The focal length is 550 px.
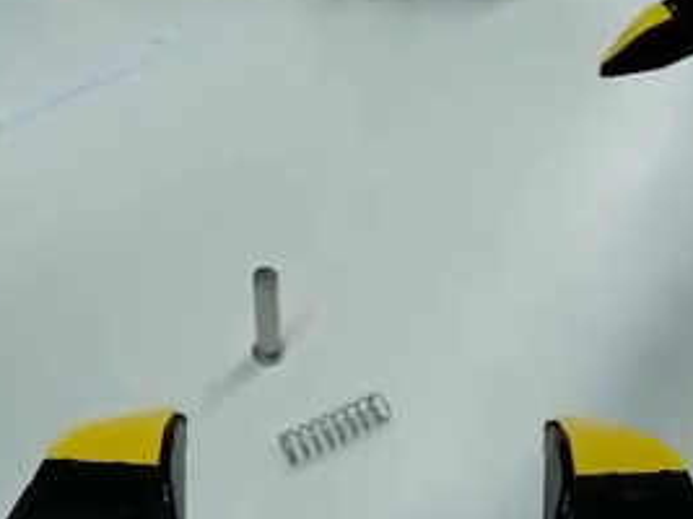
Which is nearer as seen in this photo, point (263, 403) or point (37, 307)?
point (263, 403)

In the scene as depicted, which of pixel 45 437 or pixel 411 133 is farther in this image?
pixel 411 133

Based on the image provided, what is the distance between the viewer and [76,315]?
0.930 feet

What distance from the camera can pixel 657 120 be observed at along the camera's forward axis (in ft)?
1.665

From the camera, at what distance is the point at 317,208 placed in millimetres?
367

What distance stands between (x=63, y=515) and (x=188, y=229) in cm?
28.3

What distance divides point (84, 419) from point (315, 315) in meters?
0.136

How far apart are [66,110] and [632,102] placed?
22.90 inches

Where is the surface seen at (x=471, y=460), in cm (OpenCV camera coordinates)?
(5.7, 9.7, 24.4)

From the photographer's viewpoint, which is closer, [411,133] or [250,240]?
[250,240]

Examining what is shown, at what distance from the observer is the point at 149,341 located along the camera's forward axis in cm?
27.9

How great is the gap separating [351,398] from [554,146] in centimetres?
30.4

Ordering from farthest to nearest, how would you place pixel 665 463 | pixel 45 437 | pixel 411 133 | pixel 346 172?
pixel 411 133 > pixel 346 172 > pixel 45 437 > pixel 665 463

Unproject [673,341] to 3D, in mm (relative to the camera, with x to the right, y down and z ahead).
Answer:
(201, 58, 298)

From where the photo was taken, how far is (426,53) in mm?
572

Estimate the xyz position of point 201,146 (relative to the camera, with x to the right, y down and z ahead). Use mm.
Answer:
(-113, -85, 409)

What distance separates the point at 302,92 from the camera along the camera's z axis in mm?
481

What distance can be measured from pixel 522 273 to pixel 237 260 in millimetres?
177

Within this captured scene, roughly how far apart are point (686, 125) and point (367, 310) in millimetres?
446

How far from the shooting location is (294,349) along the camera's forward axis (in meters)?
0.286

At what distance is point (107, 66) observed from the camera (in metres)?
0.499

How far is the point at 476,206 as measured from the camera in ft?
1.251

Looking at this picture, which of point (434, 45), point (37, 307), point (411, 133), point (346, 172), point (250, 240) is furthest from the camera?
point (434, 45)
